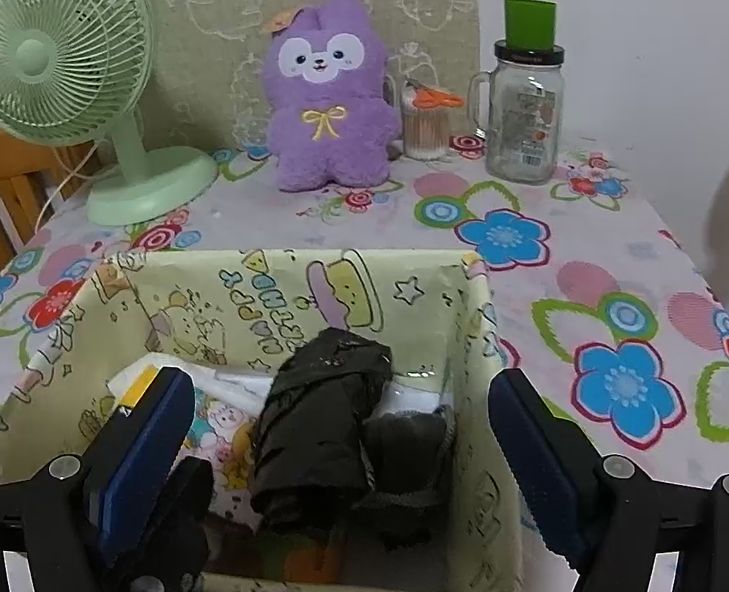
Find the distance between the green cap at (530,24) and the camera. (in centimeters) around 33.9 cm
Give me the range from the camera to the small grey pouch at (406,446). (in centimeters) around 16.9 cm
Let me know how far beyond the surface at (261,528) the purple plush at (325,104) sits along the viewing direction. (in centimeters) around 24.8 cm
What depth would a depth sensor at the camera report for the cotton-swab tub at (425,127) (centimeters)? around 46.4 cm
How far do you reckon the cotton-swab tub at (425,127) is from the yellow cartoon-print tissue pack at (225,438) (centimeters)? around 39.9 cm
